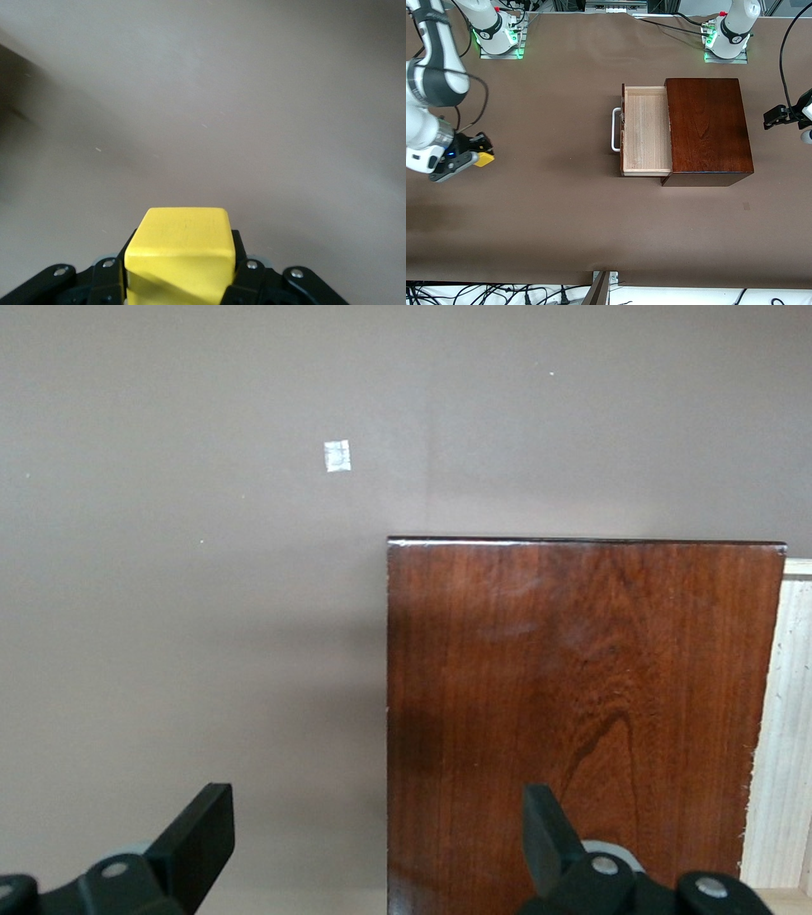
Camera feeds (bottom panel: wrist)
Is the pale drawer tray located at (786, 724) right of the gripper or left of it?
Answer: right
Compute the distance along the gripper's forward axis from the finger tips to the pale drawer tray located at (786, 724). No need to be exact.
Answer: 27 cm
